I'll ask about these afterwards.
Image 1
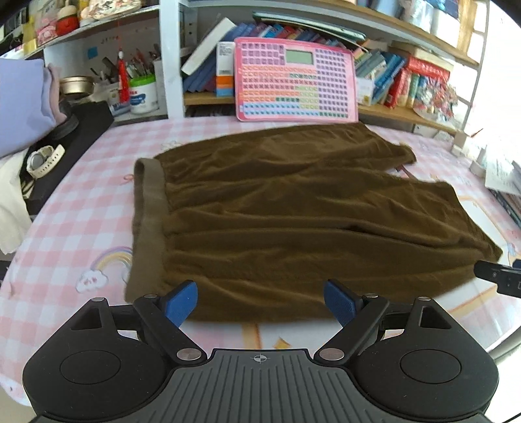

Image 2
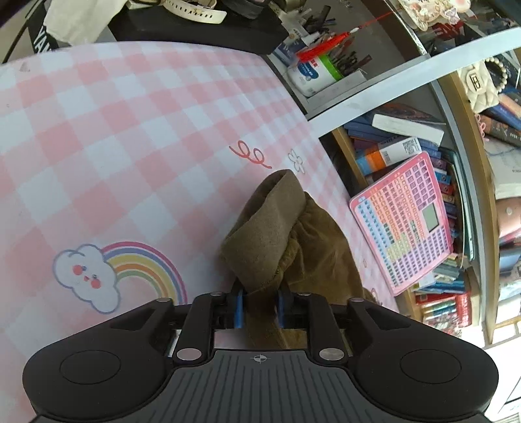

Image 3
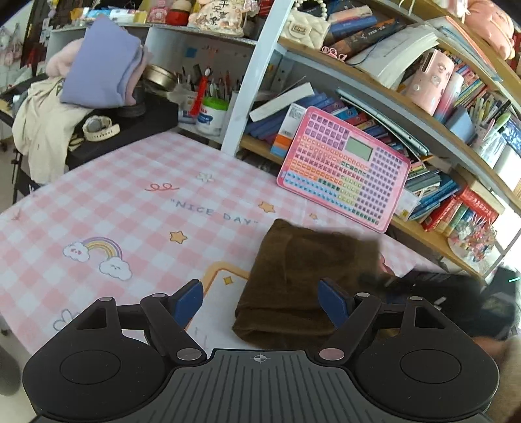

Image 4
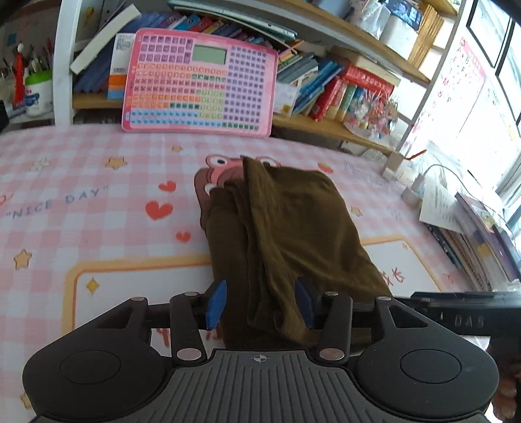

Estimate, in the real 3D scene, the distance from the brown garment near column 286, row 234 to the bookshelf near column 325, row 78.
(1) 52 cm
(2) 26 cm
1
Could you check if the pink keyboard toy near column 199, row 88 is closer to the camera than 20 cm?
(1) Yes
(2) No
2
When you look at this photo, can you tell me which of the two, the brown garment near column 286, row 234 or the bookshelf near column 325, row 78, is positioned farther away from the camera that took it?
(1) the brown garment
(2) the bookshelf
2
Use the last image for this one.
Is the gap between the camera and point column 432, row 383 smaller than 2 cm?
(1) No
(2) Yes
1
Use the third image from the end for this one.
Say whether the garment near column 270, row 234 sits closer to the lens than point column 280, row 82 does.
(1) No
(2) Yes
2
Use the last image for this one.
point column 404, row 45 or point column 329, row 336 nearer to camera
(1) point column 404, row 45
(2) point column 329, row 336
2
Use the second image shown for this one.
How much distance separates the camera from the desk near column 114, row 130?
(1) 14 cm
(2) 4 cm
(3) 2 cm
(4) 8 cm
1
